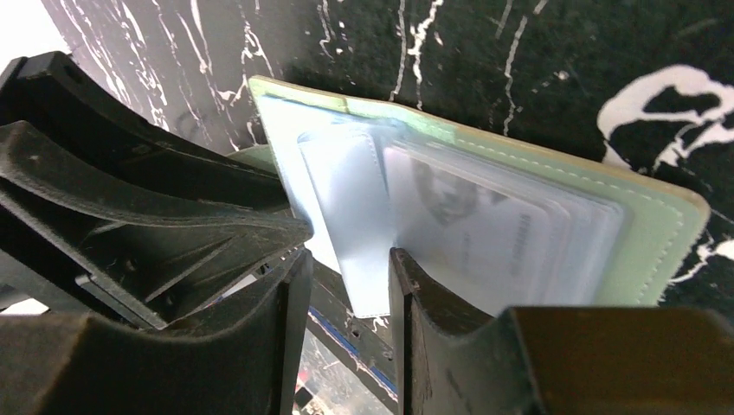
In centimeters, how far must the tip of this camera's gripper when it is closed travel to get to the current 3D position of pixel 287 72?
8.0

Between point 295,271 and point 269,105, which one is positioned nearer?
point 295,271

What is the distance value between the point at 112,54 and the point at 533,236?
1.264ft

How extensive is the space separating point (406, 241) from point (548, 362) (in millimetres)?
113

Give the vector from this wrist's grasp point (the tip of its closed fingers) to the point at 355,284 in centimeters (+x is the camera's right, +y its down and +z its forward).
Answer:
(0.2, 1.6, 2.5)

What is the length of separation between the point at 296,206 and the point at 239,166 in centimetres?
3.5

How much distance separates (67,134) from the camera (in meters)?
0.148

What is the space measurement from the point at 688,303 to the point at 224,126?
0.237m

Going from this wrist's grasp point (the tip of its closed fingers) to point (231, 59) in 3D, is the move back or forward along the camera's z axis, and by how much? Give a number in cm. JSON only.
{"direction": "forward", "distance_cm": 3.4}

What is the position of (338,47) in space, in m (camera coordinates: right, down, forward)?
(-0.010, -0.055, 0.127)

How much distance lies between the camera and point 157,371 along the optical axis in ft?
0.149

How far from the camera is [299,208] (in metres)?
0.182

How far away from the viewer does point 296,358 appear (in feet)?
0.391

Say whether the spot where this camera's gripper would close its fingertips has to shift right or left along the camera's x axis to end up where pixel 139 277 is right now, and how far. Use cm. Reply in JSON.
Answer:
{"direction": "left", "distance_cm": 8.8}

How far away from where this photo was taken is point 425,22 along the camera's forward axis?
9.9 centimetres

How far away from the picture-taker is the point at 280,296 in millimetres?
96

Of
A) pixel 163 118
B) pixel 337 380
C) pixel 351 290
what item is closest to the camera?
pixel 351 290

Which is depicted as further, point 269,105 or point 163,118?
point 163,118

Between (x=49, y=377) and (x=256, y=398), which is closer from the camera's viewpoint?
(x=49, y=377)

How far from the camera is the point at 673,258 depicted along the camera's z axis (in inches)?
3.32

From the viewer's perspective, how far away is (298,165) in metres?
0.163

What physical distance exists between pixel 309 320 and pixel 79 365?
333mm

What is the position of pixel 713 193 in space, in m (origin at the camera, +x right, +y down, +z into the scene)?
(0.070, -0.004, 0.075)

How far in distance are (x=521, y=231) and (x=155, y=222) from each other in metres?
0.126

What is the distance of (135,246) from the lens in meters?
0.153

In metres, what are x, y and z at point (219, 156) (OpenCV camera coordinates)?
(-0.073, -0.027, 0.183)

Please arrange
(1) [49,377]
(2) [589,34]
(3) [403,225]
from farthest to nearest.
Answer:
(3) [403,225] > (2) [589,34] > (1) [49,377]
